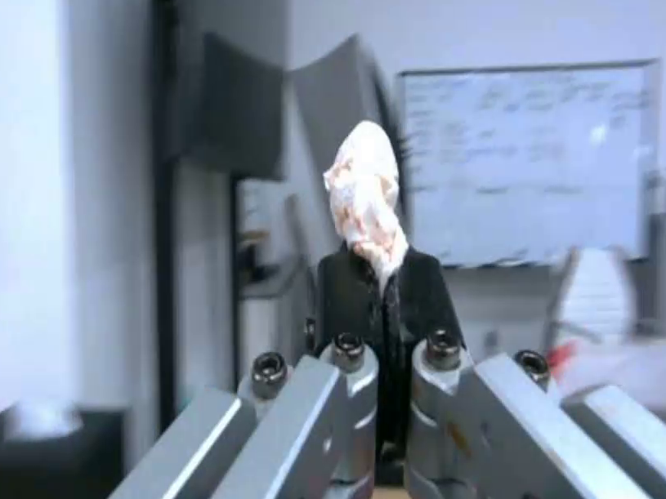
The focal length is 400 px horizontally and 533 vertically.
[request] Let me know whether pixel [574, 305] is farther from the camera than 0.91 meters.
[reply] yes
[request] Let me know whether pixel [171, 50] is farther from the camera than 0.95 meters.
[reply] no
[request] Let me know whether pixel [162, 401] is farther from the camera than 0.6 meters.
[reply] yes
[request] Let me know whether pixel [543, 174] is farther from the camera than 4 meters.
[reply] no
